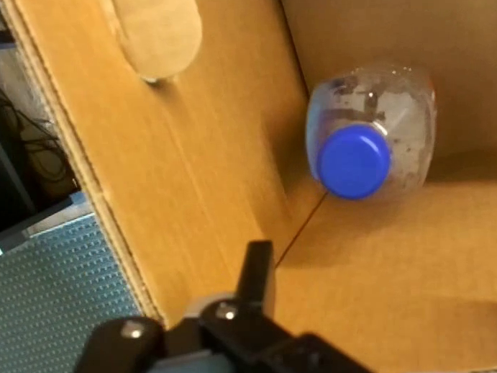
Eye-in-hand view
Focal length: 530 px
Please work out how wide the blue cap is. about 1.2in
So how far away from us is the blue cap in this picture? about 8.6in
